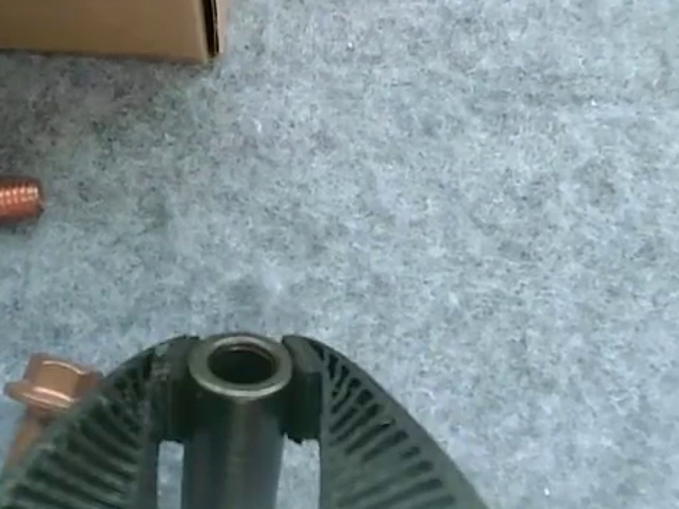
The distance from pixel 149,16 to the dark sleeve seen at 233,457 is 10.1 centimetres.
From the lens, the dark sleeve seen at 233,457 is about 11.1 centimetres away.
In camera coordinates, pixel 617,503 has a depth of 14.9 centimetres.
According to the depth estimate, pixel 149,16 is 14.9 centimetres from the camera.
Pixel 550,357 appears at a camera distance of 15.7 centimetres.
